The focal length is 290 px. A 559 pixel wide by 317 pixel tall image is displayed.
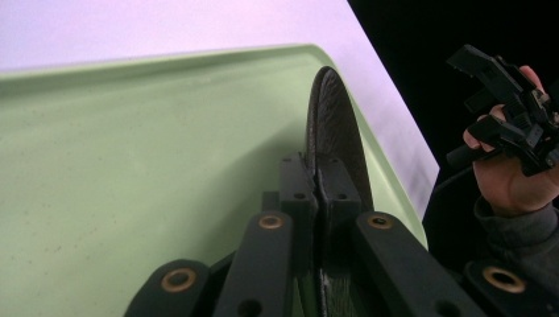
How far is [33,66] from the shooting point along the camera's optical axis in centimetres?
12.8

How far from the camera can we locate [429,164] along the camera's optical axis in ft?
1.697

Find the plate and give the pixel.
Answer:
(336, 135)

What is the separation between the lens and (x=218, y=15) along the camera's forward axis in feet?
0.766

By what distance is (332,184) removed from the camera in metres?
0.090

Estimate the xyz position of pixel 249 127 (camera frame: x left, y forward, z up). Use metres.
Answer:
(0.022, 0.210, 0.023)

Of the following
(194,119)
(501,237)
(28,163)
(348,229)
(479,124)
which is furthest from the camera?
(501,237)

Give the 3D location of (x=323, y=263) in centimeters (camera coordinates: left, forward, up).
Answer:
(-1.3, 8.4, -3.1)

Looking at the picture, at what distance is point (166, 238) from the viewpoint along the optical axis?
0.463 feet

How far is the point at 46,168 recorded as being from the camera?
116mm

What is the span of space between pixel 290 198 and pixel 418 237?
32.8 centimetres

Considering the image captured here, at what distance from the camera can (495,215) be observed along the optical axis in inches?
15.66

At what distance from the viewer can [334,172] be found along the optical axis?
0.100 meters

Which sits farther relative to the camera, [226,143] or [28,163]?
[226,143]

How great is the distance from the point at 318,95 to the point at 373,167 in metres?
0.204

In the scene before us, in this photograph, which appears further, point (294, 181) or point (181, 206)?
point (181, 206)

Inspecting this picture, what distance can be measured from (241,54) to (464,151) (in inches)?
12.91

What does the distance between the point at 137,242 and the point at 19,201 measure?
4.6 cm
